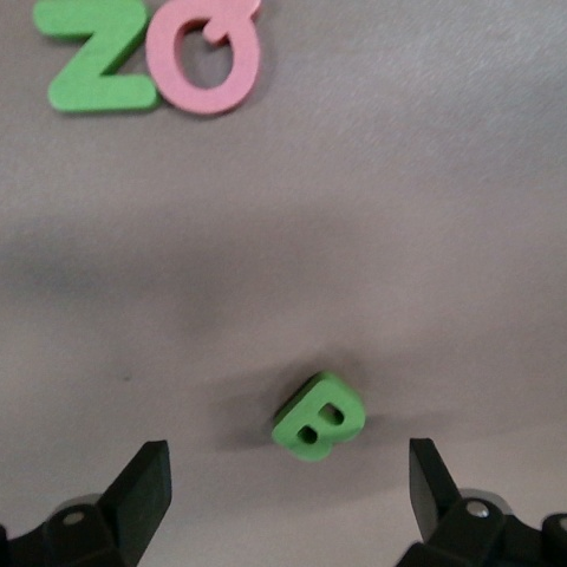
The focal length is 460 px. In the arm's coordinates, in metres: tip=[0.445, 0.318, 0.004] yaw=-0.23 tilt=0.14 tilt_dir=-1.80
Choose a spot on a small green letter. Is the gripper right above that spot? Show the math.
Small green letter: at (325, 414)
Spot straight below the gripper: (289, 451)
Offset right in the picture ≈ 0.013 m
Offset up in the picture ≈ 0.013 m
Picture right, in the arm's axes = (cos(yaw), sin(yaw)) = (cos(-0.23), sin(-0.23)) = (0.974, -0.228)
Picture up, in the arm's axes = (-sin(yaw), cos(yaw)) = (0.228, 0.974)
Move = offset right * picture right + offset up * picture up = 0.013 * (0.974, -0.228) + 0.013 * (0.228, 0.974) = (0.016, 0.010) m
Target = tip + move = (0.445, 0.318) + (0.016, 0.010) = (0.461, 0.328) m
Length of the move = sqrt(0.016^2 + 0.010^2) = 0.019 m
Lined up (within 0.02 m)? 0.019 < 0.02, so yes
